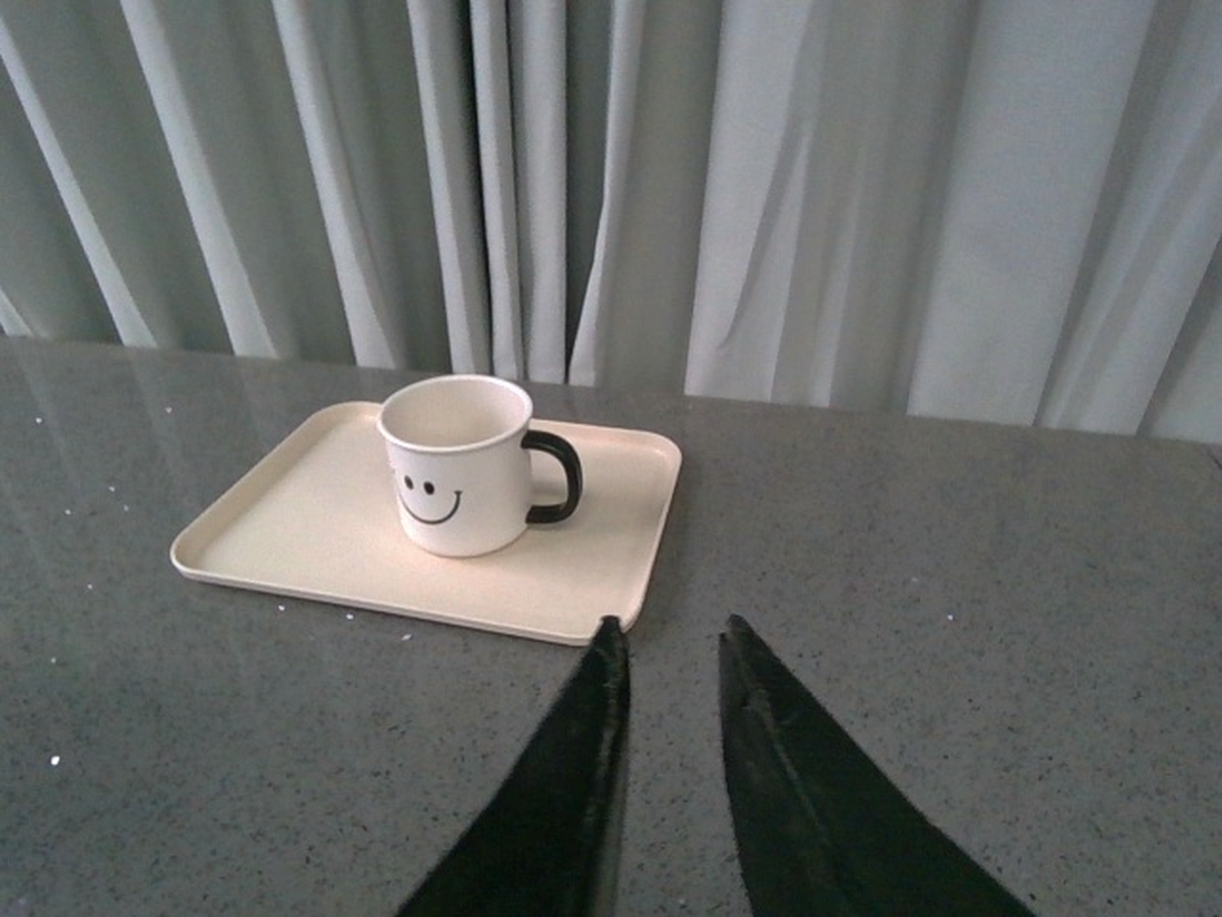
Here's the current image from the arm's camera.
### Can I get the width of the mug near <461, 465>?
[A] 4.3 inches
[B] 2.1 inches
A

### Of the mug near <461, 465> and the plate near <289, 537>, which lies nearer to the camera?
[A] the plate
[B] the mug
B

